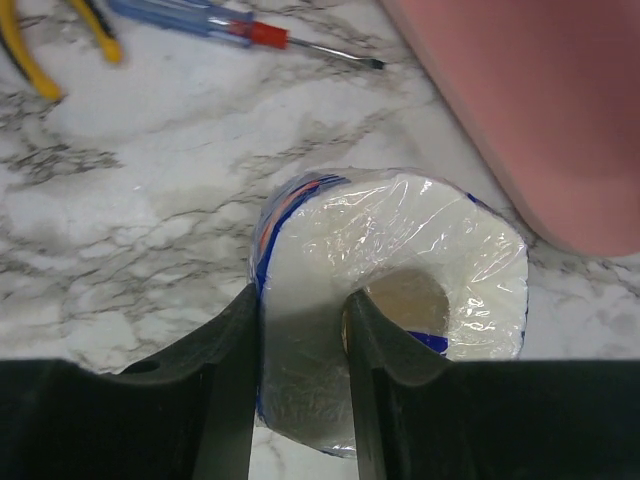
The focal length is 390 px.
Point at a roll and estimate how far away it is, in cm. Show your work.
Pixel: (394, 232)
Endpoints: (261, 312), (525, 312)
Size in pixels = 525 - 261 = 264 px
True size: about 9.4 cm
Distance = focal length * true size / size in pixels = 390 * 9.4 / 264 = 13.9 cm
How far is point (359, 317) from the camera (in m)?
0.11
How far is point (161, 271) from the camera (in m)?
0.28
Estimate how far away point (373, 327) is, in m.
0.10
